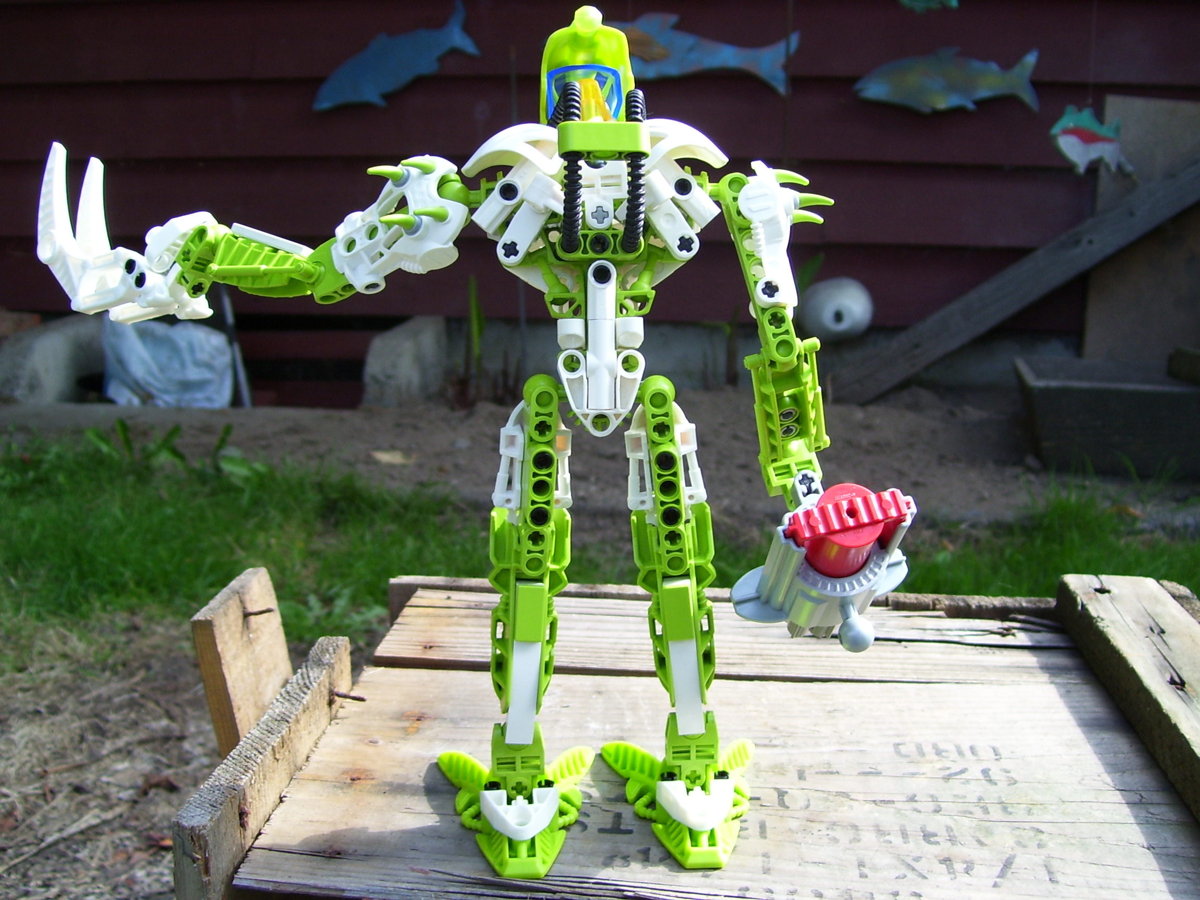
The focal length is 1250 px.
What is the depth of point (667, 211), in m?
0.34
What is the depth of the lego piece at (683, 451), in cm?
36.0
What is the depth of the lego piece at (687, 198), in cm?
34.0
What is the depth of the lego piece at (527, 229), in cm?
34.1
